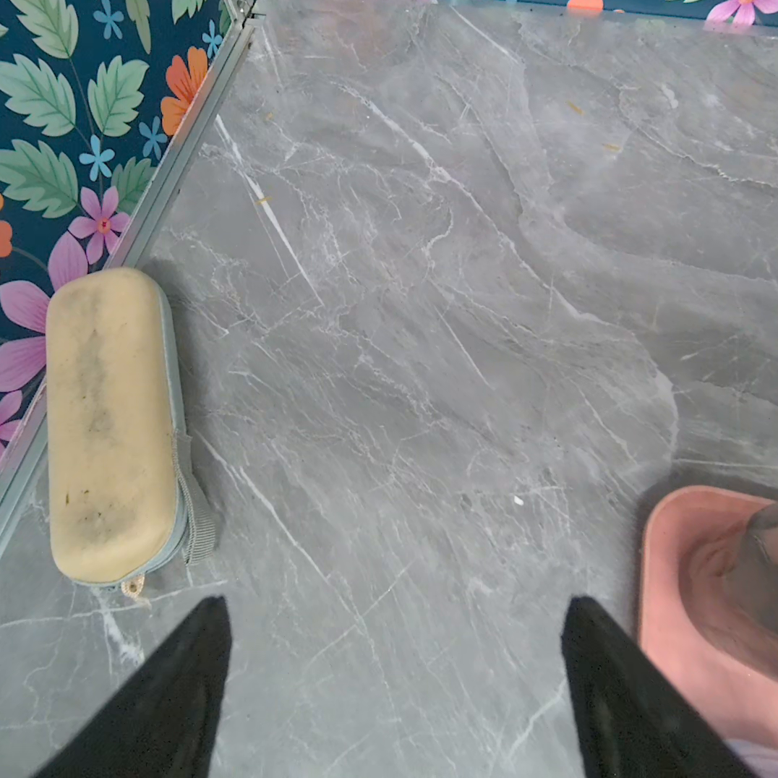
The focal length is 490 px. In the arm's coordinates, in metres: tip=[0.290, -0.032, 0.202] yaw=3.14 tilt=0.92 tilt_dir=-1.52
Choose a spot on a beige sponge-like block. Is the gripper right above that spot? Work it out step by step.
Beige sponge-like block: pixel (112, 475)
Spot straight below the gripper: (418, 612)
Gap right in the image ≈ -0.163 m
Gap up in the image ≈ 0.065 m
Image right, in the arm's axes = (cos(yaw), sin(yaw)) = (cos(3.14), sin(3.14)) = (-1.000, 0.002)
Image up, in the arm's axes = (-sin(yaw), cos(yaw)) = (-0.002, -1.000)
Move = gap right × image right + gap up × image up = -0.163 × (-1.000, 0.002) + 0.065 × (-0.002, -1.000) = (0.163, -0.065) m
New position = tip + move = (0.290, -0.032) + (0.163, -0.065) = (0.453, -0.097) m
Distance to move = √(0.163² + (-0.065)²) = 0.175 m
Lined up (within 0.02 m)? 0.175 ≥ 0.02, so no
